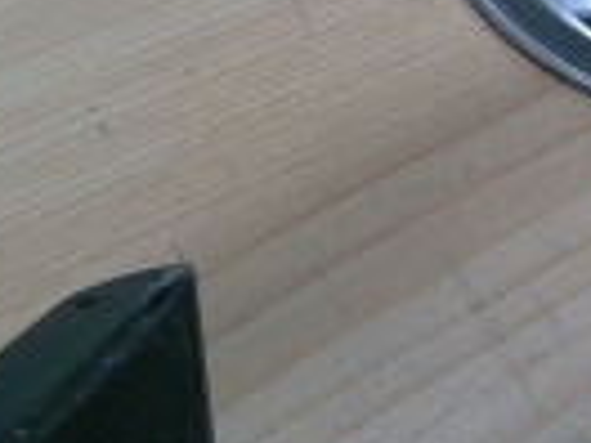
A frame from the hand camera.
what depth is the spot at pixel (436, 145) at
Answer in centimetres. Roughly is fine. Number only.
17

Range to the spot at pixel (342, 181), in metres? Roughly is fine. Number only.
0.17

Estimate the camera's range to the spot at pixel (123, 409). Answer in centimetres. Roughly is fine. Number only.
8

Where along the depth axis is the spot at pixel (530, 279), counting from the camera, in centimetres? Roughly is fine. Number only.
15

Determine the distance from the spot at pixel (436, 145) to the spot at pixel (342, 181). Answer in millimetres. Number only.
18

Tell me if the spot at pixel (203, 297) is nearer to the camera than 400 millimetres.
yes

